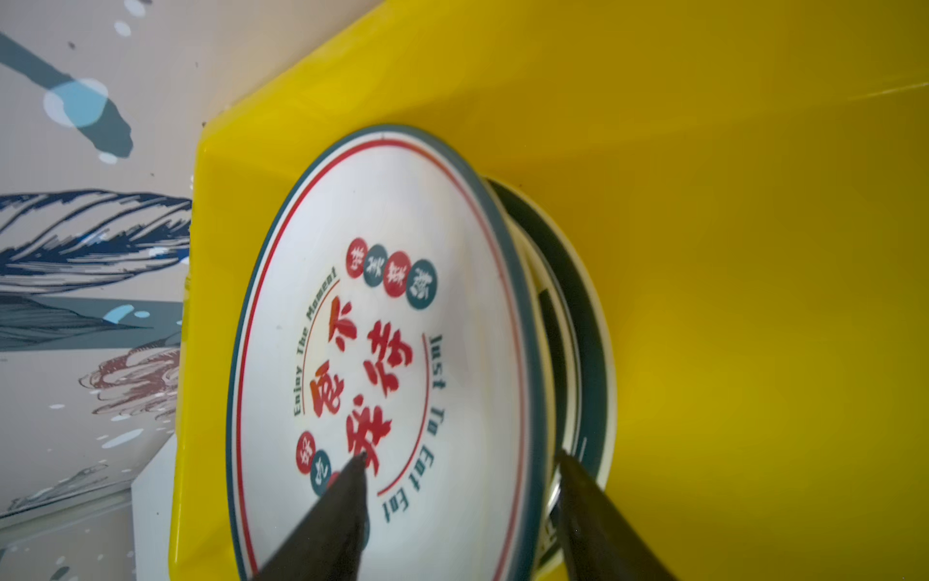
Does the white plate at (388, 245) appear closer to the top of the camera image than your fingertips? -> yes
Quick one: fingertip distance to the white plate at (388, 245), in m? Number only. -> 0.083
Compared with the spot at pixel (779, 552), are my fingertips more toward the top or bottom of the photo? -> top
